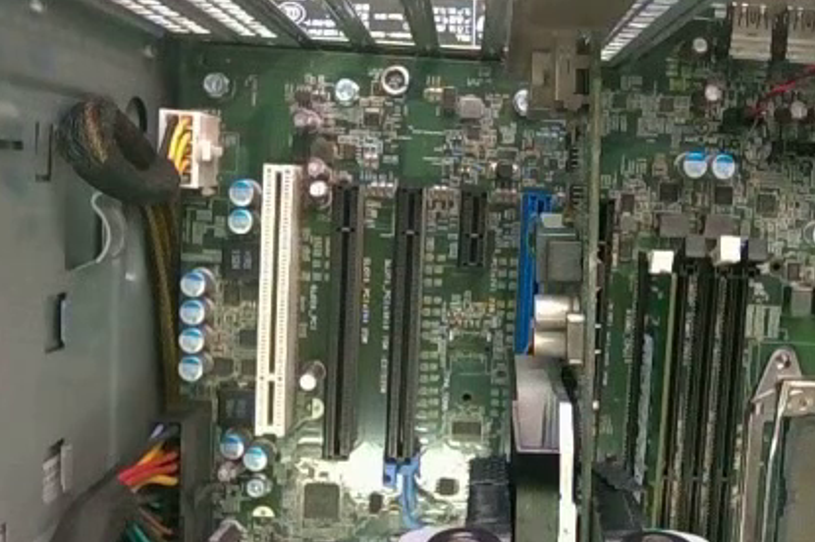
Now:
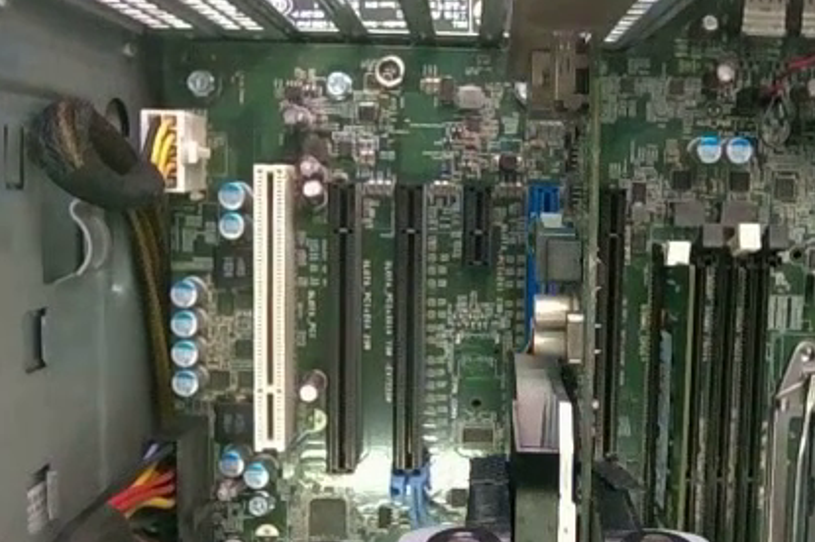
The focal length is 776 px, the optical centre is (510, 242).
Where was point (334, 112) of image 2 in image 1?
[341, 117]
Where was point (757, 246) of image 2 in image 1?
[737, 258]
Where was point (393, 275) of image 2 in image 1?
[392, 273]
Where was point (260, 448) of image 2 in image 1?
[259, 433]
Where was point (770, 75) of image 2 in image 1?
[756, 96]
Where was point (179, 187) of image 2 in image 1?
[193, 183]
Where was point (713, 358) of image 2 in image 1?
[693, 362]
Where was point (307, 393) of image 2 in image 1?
[306, 382]
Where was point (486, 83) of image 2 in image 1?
[486, 94]
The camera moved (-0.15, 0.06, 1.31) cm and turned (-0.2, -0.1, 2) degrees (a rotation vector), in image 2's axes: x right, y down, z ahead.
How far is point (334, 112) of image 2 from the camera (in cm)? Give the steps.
Match in image 1: (341, 117)
Lens distortion: small
Without the rotation = (341, 117) rotated by (0.2, 0.1, -2) degrees = (338, 120)
Disparity in y = 120 - 112 = 8 px, too small to triangulate
Depth: about 23.8 cm
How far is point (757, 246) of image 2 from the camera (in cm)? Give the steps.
Match in image 1: (737, 258)
Lens distortion: small
Without the rotation = (737, 258) rotated by (0.2, 0.1, -2) degrees = (739, 247)
Disparity in x = 739 - 757 = -18 px
Pixels from centre = 739 - 510 = 229 px
Depth = (focal length * move right - pixels from centre * move ahead) / disparity = (776 * (-0.15) - 229 * 1.31) / (-18) = (-116.4 - 299.99) / (-18) = -416.39 / (-18) = 23.1 cm
